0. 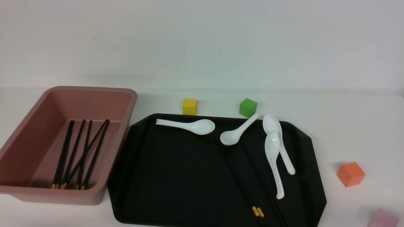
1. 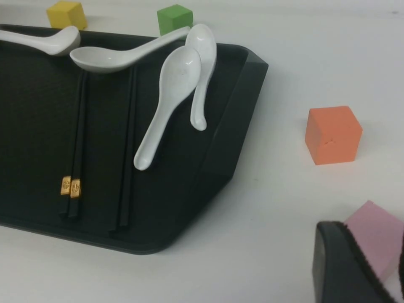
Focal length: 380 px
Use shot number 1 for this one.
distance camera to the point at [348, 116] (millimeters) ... 320
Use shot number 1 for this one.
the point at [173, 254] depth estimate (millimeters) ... 282
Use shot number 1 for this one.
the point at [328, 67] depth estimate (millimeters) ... 452
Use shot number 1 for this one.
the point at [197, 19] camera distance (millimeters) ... 608
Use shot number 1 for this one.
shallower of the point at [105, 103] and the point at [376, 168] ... point at [376, 168]
